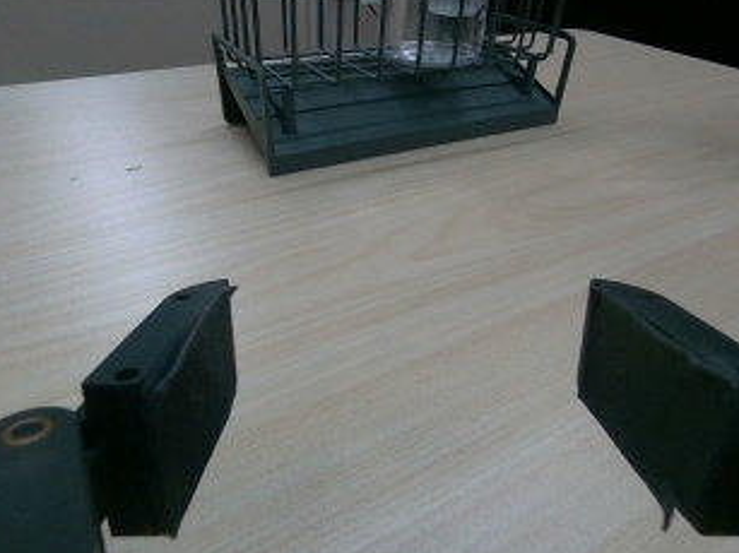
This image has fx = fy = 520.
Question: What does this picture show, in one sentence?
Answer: It shows a gripper's two black fingers over a pale wooden table, with a dark wire rack holding a clear item further back.

Question: Distance between pixel (145, 419) and the basket at (386, 68) please
Measure in m. Format: JSON
Answer: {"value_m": 0.36}

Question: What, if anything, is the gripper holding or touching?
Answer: The gripper's fingers are apart and nothing is held between them.

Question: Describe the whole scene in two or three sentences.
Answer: A dark wire rack with a slatted base stands on a light wood-grain table, with something clear and transparent inside it. Two black gripper fingers reach in from the lower left and lower right, with bare tabletop between them. Behind the table, the background is grey on the left and very dark on the right.

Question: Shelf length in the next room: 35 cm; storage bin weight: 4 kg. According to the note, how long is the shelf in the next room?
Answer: The shelf in the next room is 35 cm long.

